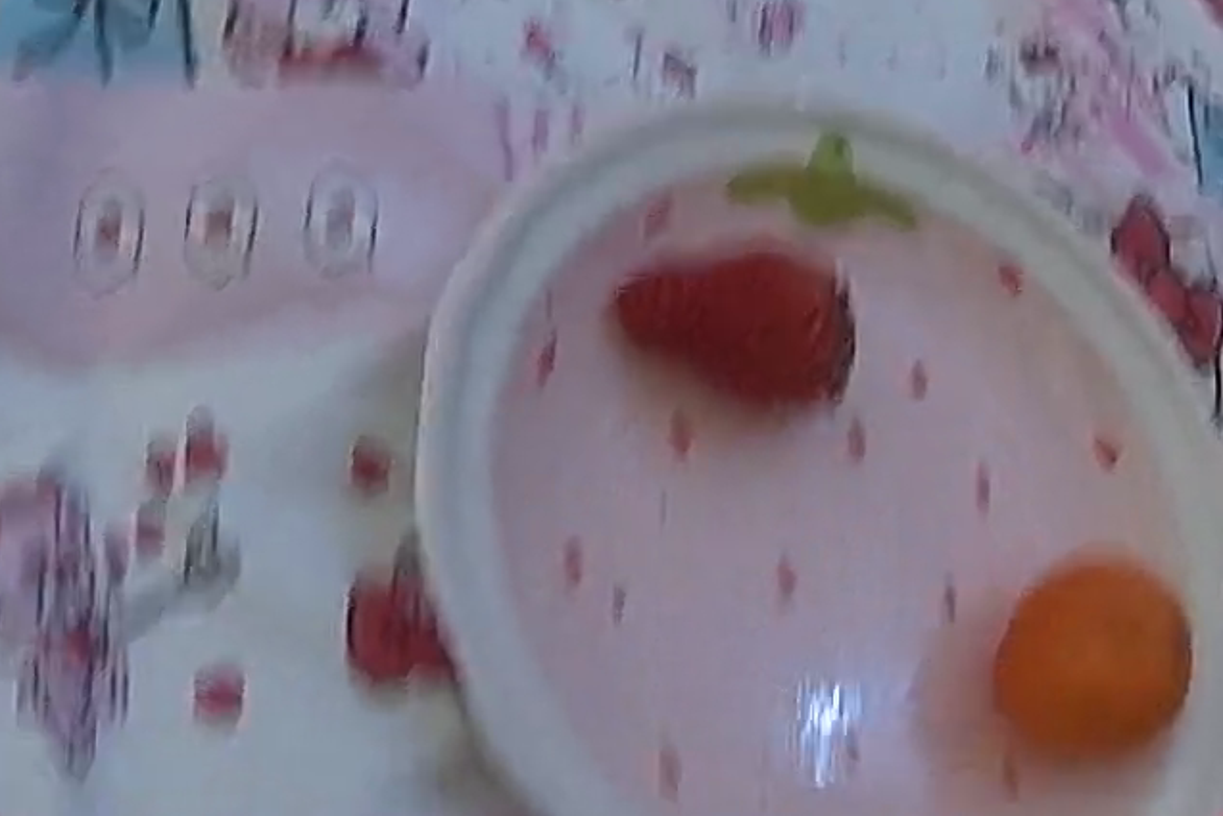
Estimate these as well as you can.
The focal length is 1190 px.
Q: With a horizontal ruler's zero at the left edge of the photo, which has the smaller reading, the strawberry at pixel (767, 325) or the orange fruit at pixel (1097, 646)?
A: the strawberry
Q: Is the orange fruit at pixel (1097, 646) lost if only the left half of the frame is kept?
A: yes
